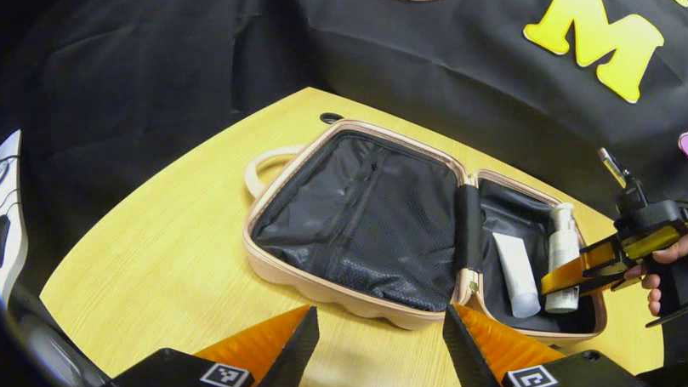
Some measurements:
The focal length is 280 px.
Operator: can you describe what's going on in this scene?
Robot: a small peach-pink case lies open on a light wooden table, with a white tube and a white bottle in its right half. a hand-held gripper with orange fingers is at the bottle from the right, while another gripper's fingers show at the bottom. black cloth hangs behind, with a yellow letter m on it.
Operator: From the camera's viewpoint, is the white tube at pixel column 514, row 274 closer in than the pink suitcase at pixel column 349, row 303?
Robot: No.
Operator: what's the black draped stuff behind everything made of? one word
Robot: fabric
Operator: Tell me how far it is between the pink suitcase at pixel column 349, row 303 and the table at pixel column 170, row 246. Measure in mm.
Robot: 197 mm.
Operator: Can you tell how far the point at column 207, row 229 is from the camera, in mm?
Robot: 271 mm.
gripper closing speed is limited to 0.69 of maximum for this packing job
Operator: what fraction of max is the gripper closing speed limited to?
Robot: 0.69 of maximum
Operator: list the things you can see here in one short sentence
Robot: an open case with a white tube and a white bottle in it, a wooden table, grippers with orange fingers, a hand, black cloth and a yellow letter m.
